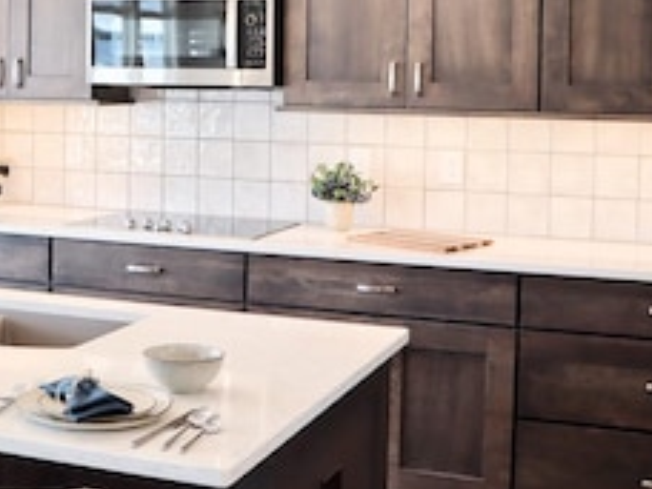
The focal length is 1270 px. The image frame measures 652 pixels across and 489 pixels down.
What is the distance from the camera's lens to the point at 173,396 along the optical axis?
2.18 meters

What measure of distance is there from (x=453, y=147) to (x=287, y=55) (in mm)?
687

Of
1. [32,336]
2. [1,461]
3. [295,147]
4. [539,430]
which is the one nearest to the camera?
[1,461]

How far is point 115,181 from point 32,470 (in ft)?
9.32

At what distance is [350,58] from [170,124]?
3.02 feet

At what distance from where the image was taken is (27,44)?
4740 millimetres

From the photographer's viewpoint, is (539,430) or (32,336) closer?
(32,336)

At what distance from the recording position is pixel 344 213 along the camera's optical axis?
14.8 ft

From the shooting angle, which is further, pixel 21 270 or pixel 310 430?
pixel 21 270

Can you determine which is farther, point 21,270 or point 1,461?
point 21,270

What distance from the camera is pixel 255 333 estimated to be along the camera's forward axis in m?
2.72

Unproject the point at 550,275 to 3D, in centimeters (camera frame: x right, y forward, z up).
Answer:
(67, 396, -9)

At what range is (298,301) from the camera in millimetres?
4171

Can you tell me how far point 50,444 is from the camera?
1.92 metres

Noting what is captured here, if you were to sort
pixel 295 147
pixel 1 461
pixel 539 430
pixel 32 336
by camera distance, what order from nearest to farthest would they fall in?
pixel 1 461, pixel 32 336, pixel 539 430, pixel 295 147

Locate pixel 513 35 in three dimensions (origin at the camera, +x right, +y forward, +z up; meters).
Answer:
(0.60, 4.17, 0.68)

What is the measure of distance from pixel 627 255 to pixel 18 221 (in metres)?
2.13

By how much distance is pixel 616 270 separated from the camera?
12.8 feet

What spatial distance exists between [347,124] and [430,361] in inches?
41.0

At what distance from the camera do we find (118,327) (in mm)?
2912

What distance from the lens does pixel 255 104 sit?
4809 millimetres

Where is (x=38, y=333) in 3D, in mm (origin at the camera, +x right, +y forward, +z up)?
(-677, 2971, -210)

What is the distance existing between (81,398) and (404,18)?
2.57m
